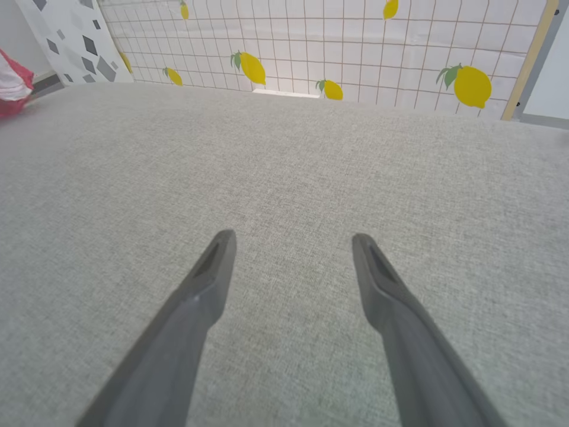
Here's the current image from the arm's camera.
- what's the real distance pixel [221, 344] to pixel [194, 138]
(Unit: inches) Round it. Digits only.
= 8
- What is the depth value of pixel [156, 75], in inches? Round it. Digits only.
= 42
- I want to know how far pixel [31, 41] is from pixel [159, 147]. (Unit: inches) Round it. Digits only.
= 79
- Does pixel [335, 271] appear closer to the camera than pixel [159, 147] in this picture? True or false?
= true
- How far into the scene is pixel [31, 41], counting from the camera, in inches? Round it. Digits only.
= 60
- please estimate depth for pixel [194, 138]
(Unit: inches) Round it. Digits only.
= 10
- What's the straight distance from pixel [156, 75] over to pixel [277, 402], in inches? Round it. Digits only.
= 47
